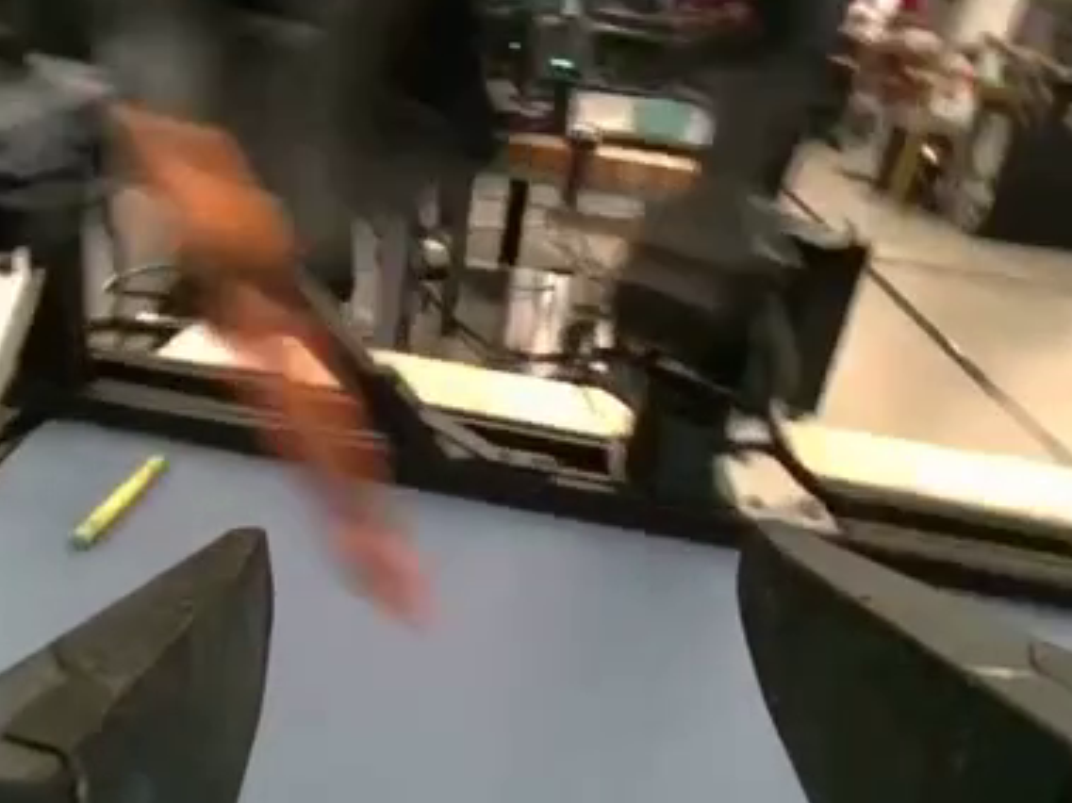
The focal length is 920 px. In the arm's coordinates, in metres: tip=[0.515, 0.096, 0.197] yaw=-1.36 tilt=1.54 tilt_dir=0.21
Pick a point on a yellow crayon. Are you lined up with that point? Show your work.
Yellow crayon: pixel (114, 507)
Going straight down, the gripper lands: below the picture
Error right in the picture ~ -0.140 m
Error up in the picture ~ 0.302 m
Picture right, in the arm's axes = (cos(yaw), sin(yaw)) = (cos(-1.36), sin(-1.36)) = (0.209, -0.978)
Picture up, in the arm's axes = (-sin(yaw), cos(yaw)) = (0.978, 0.209)
Move = error right * picture right + error up * picture up = -0.140 * (0.209, -0.978) + 0.302 * (0.978, 0.209) = (0.266, 0.200) m
Target = tip + move = (0.515, 0.096) + (0.266, 0.200) = (0.781, 0.296) m
Length of the move = sqrt(0.266**2 + 0.200**2) = 0.333 m
Lined up (within 0.02 m)? 0.333 >= 0.02, so no
